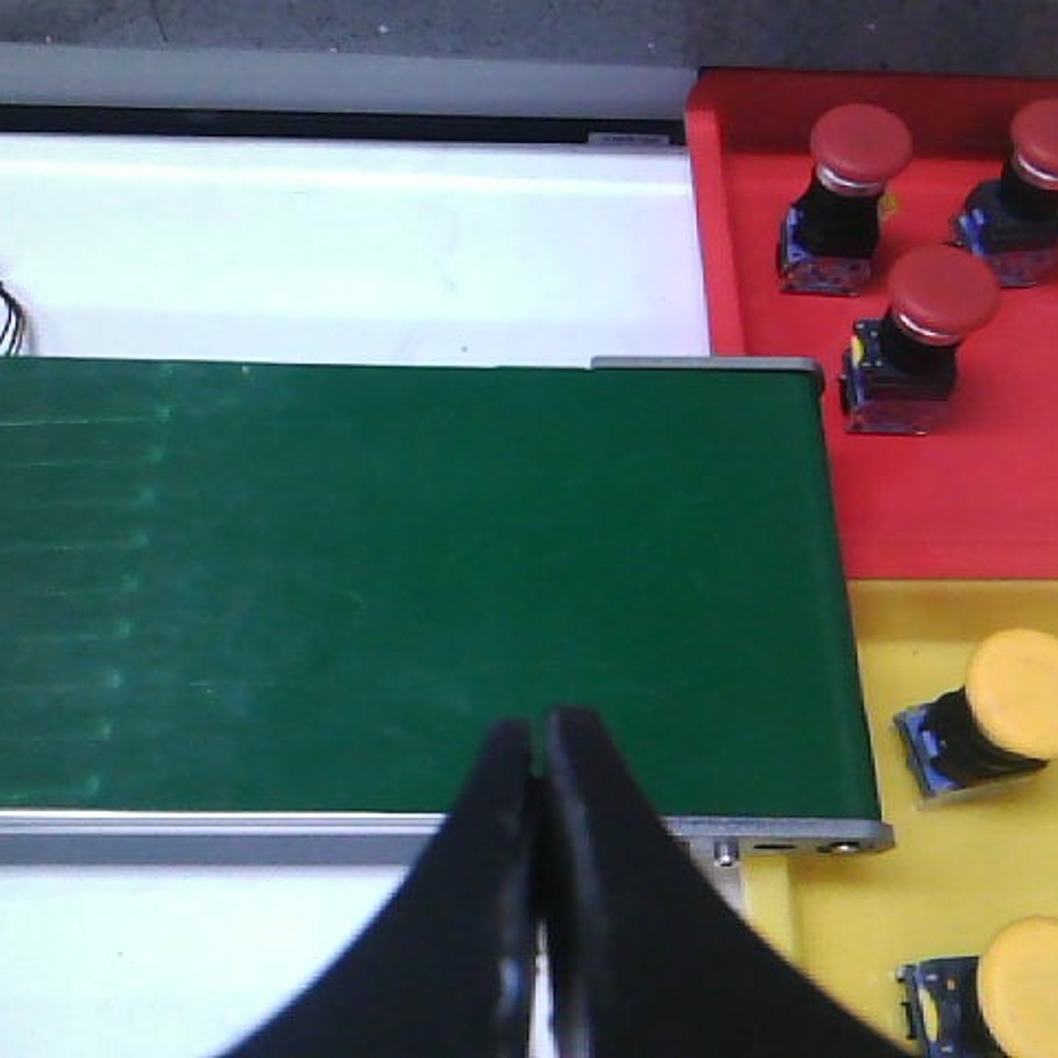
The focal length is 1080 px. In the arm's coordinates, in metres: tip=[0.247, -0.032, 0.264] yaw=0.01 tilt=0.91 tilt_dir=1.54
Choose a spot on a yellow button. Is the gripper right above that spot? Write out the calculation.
Yellow button: pixel (1054, 992)
Where the gripper would land: (527, 1013)
Gap right in the picture ≈ 0.130 m
Gap up in the picture ≈ 0.003 m
Picture right, in the arm's axes = (cos(yaw), sin(yaw)) = (cos(0.01), sin(0.01)) = (1.000, 0.010)
Picture up, in the arm's axes = (-sin(yaw), cos(yaw)) = (-0.010, 1.000)
Move = gap right × picture right + gap up × picture up = 0.130 × (1.000, 0.010) + 0.003 × (-0.010, 1.000) = (0.130, 0.004) m
Goal = tip + move = (0.247, -0.032) + (0.130, 0.004) = (0.377, -0.028) m
Distance to move = √(0.130² + 0.004²) = 0.130 m
Lined up (within 0.02 m)? 0.130 ≥ 0.02, so no
